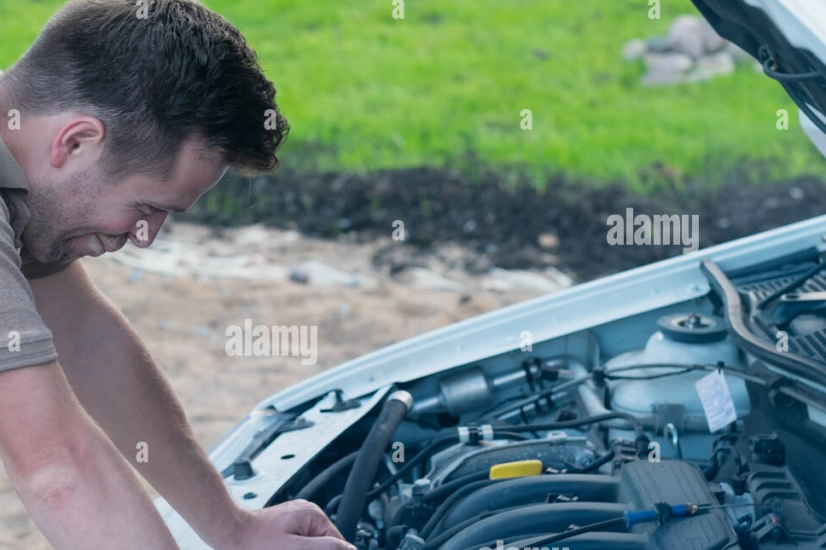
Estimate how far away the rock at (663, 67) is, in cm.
864.1
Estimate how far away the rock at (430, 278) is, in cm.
643.8
